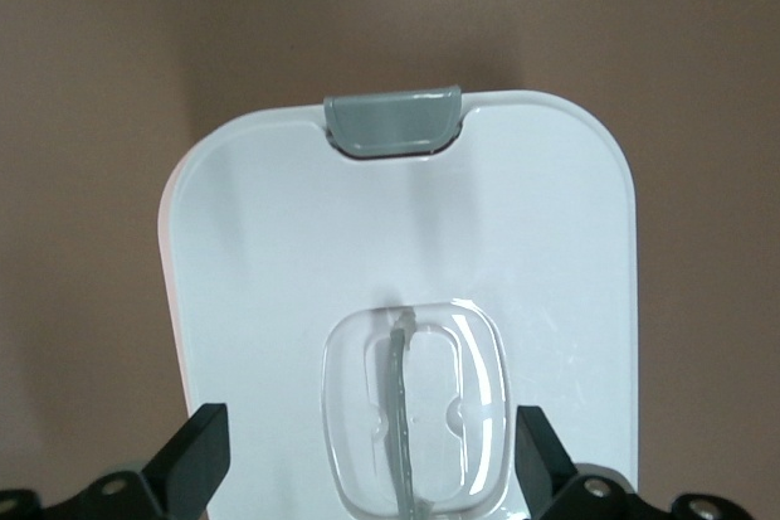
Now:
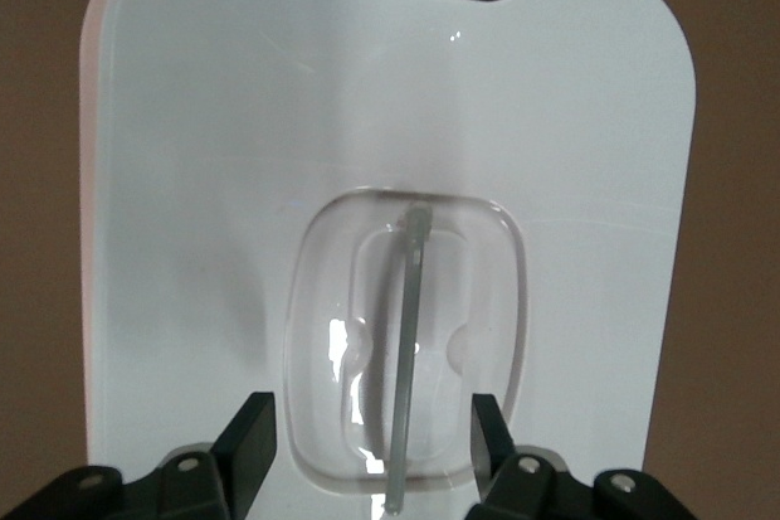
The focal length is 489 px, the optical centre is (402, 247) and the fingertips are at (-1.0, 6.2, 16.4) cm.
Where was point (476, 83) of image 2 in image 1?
[435, 216]
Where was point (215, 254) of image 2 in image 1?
[265, 368]
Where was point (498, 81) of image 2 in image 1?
[453, 211]
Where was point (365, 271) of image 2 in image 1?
[374, 367]
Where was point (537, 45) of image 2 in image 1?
[480, 178]
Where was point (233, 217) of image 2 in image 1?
[273, 340]
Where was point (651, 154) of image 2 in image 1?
[594, 245]
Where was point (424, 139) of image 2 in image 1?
[402, 265]
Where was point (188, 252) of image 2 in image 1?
[245, 368]
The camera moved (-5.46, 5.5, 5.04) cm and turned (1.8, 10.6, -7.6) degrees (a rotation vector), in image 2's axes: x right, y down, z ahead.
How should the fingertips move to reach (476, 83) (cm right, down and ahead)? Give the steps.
Match in image 1: (435, 216)
Lens distortion: small
Corrected for the turn = (435, 216) rotated by (-1.8, -10.6, 7.6) degrees = (347, 230)
Disparity in y = 230 - 83 = 147 px
Pixels from centre = 230 - 247 = -17 px
Depth = (focal length · move down - pixels from centre · move ahead) / disparity = (489 · 5.5 - (-17) · 5.04) / 147 = (2689.5 - (-85.68)) / 147 = 2775.18 / 147 = 18.9 cm
Right of the camera = (x - centre x) · depth / focal length = (476 - 402) · 18.9 / 489 = 2.9 cm
Down from the camera = (y - centre y) · depth / focal length = (83 - 247) · 18.9 / 489 = -6.3 cm
From the fingertips = (right, down, depth) - fingertips = (2.9, -6.3, 18.9) - (-1.0, 6.2, 16.4) = (3.9, -12.5, 2.5) cm
Between the fingers? no
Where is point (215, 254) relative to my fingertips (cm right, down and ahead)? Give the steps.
Match in image 1: (265, 368)
Lens distortion: small
Corrected for the turn = (265, 368) rotated by (-1.8, -10.6, 7.6) degrees = (142, 367)
Disparity in y = 367 - 254 = 113 px
Pixels from centre = 367 - 247 = 120 px
Depth = (focal length · move down - pixels from centre · move ahead) / disparity = (489 · 5.5 - 120 · 5.04) / 113 = (2689.5 - 604.8) / 113 = 2084.7 / 113 = 18.4 cm
Right of the camera = (x - centre x) · depth / focal length = (215 - 402) · 18.4 / 489 = -7.0 cm
Down from the camera = (y - centre y) · depth / focal length = (254 - 247) · 18.4 / 489 = 0.3 cm
From the fingertips = (right, down, depth) - fingertips = (-7.0, 0.3, 18.4) - (-1.0, 6.2, 16.4) = (-6.0, -5.9, 2.0) cm
Between the fingers? no
